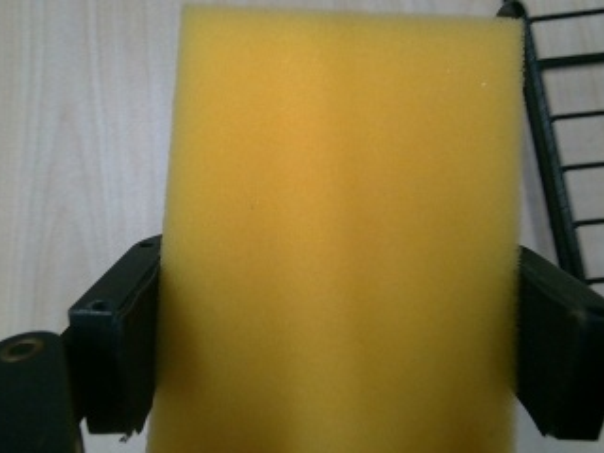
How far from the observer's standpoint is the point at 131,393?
0.219 ft

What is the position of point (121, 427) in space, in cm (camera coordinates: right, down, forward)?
(-3.0, 3.3, 6.7)

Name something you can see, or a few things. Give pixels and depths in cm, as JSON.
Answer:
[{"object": "rack", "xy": [601, 161], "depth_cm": 17.0}, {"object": "sponge", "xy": [338, 234], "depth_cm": 7.5}]

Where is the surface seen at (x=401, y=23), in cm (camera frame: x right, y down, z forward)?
(1.8, -3.7, 7.6)

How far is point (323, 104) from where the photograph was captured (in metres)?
0.075

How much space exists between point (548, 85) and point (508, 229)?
13.0 centimetres

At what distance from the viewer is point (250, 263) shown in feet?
0.243

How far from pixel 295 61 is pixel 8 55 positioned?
173mm

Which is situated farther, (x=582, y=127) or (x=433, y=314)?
(x=582, y=127)

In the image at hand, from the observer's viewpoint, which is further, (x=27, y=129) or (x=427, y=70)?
(x=27, y=129)

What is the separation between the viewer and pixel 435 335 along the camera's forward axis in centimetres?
7.6

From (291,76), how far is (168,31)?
0.134 m

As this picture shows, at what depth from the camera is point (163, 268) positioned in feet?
0.251

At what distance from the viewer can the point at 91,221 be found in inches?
6.49

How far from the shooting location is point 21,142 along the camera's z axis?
170 millimetres

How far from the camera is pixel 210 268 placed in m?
0.074

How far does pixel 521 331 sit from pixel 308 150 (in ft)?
0.172
